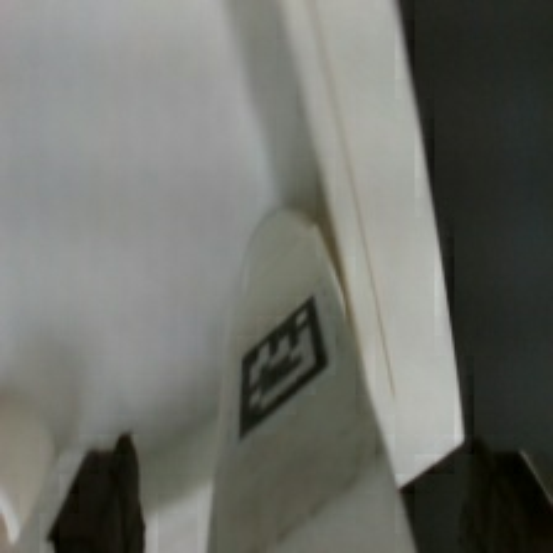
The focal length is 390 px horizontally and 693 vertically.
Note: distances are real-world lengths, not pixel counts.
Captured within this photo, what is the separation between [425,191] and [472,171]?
1.62 inches

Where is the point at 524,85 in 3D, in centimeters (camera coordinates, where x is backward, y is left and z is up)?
(-14.2, -8.8, 3.8)

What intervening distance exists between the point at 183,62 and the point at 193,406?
7.3 cm

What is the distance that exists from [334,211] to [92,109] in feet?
0.270

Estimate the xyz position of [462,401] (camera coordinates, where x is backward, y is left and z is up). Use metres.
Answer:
(-0.165, -0.077, -0.031)

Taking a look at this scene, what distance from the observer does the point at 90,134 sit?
132mm

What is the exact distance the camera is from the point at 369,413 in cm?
6.5

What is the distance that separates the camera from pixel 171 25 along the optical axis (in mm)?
128

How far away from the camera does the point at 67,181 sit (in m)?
0.134

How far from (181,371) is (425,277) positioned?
0.297ft

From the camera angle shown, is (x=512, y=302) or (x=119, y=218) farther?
(x=512, y=302)

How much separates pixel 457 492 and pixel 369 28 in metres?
0.127

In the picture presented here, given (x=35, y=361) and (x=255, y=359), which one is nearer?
(x=255, y=359)

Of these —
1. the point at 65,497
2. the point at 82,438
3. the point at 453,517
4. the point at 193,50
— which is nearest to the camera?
the point at 65,497

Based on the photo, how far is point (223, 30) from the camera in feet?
0.423

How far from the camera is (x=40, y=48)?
4.95 inches

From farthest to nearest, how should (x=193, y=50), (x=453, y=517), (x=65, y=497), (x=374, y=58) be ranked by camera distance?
(x=453, y=517) → (x=193, y=50) → (x=374, y=58) → (x=65, y=497)

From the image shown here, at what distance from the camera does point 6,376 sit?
0.478 ft

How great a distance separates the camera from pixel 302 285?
0.288 ft

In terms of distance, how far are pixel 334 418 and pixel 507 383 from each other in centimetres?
13.0

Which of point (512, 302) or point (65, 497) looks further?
point (512, 302)

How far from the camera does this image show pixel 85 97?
0.129 meters

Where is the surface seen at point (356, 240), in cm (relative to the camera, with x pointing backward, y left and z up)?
(-11.9, -2.3, 0.5)
